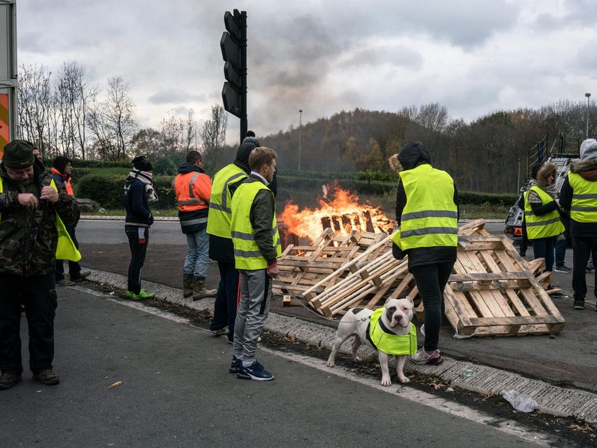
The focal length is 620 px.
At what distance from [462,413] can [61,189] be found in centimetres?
346

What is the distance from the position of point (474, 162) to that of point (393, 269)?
100 ft

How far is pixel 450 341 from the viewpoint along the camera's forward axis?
230 inches

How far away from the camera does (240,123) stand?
8.19 m

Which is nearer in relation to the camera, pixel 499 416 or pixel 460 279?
pixel 499 416

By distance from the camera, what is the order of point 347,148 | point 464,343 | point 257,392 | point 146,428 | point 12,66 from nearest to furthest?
point 146,428
point 257,392
point 464,343
point 12,66
point 347,148

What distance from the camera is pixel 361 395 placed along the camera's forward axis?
4515 millimetres

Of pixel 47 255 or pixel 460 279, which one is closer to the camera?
pixel 47 255

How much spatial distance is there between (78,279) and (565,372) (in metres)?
7.08

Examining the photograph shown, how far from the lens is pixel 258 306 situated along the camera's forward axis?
197 inches

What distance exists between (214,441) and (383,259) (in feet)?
12.8

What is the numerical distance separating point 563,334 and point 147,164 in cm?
521

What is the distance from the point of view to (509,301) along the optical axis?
6.83m

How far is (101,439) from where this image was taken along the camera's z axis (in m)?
3.65

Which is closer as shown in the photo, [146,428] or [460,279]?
[146,428]

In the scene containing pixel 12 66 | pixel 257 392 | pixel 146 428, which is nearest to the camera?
pixel 146 428

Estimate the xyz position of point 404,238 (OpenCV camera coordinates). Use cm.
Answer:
(89, 12, 521)

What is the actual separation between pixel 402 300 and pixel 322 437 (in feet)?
4.53

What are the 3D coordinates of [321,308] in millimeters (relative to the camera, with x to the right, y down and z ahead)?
(256, 926, 6762)

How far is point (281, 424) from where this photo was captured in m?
3.93

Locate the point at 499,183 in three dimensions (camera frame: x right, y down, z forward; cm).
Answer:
(1179, -239, 3654)

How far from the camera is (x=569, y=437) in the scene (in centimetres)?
379

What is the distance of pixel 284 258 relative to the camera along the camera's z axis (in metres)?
8.69
